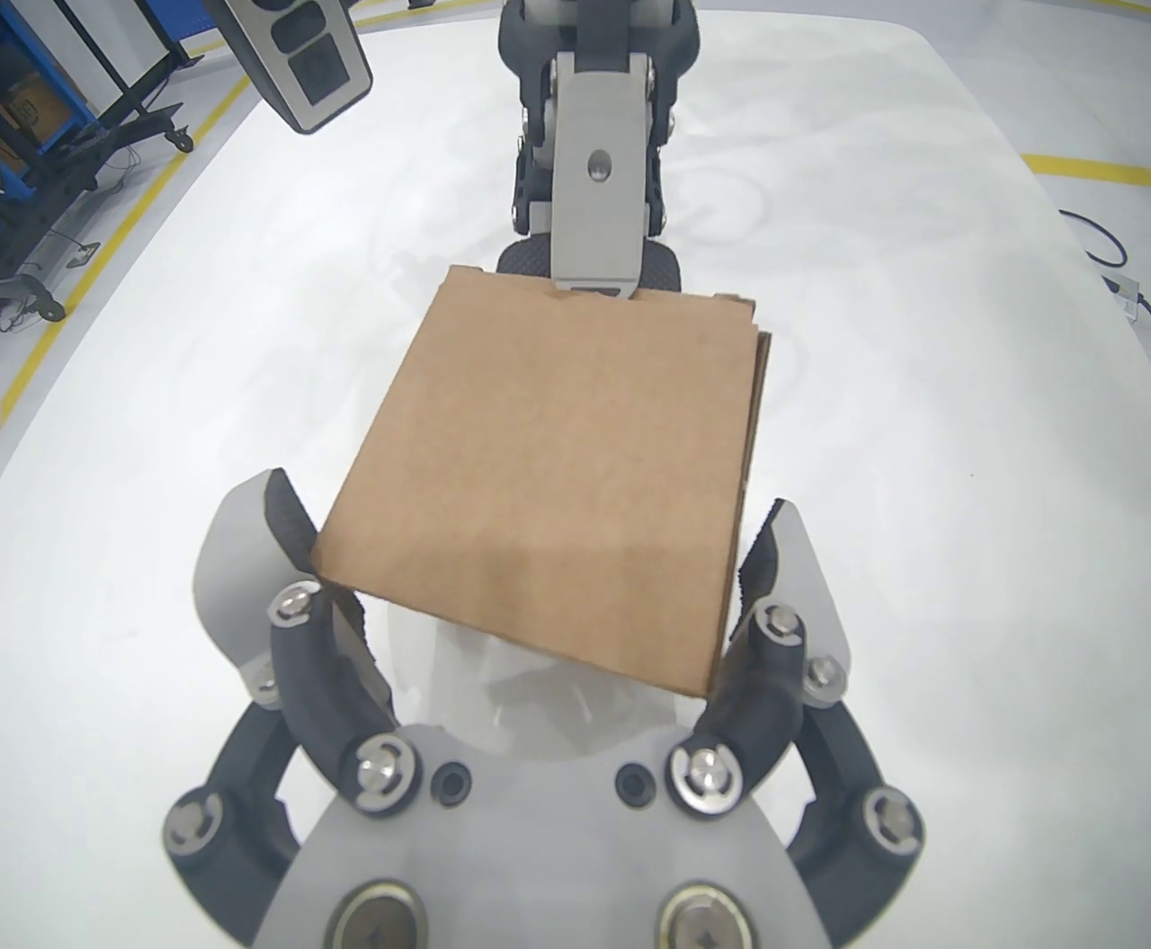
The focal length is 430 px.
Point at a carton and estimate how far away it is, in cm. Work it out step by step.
Pixel: (548, 466)
Opposite edges: (385, 398), (739, 505)
Size in pixels = √((739 − 385)² + (505 − 398)²) = 370 px
True size ≈ 8.6 cm
Distance = focal length × true size ÷ size in pixels = 430 × 8.6 ÷ 370 = 10.0 cm
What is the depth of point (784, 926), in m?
0.04
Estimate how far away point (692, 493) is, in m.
0.10
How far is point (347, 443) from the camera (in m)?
0.19
